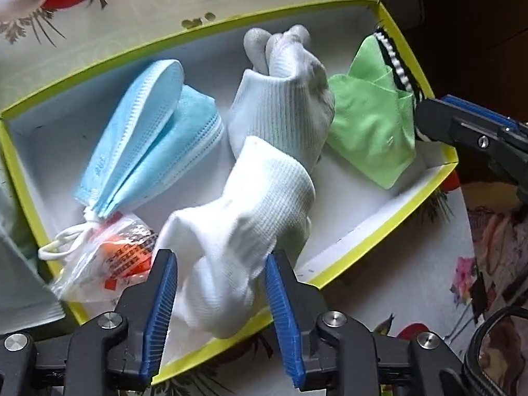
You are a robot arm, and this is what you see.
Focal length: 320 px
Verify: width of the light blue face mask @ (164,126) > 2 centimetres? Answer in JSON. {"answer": true}
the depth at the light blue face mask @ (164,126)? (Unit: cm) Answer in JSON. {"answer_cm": 15.6}
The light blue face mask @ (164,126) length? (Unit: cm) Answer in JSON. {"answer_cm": 8.2}
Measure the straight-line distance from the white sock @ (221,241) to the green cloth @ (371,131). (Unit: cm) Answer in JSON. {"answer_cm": 13.9}
